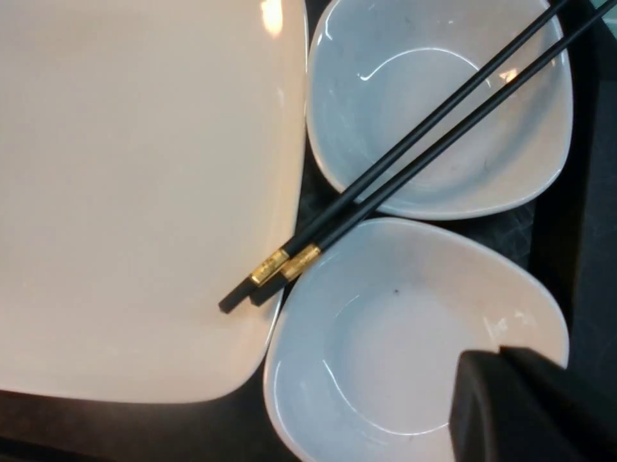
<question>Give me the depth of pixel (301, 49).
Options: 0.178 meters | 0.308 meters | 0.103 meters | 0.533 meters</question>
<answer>0.308 meters</answer>
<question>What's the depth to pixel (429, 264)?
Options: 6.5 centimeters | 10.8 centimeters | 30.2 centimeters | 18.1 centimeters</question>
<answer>30.2 centimeters</answer>
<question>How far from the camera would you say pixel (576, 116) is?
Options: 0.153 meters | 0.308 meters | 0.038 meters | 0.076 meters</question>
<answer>0.308 meters</answer>
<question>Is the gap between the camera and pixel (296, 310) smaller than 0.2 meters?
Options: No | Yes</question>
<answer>No</answer>
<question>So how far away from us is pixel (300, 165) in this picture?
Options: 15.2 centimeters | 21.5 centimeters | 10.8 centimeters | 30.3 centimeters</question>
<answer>30.3 centimeters</answer>
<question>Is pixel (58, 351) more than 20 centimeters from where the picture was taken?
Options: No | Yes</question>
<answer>Yes</answer>
